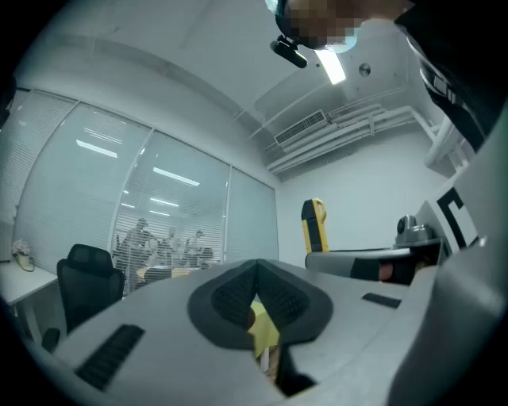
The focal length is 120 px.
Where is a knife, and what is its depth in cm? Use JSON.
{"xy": [313, 231], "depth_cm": 13.2}
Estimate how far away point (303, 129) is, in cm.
161.6
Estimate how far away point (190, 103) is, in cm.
134.4
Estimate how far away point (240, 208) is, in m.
1.597
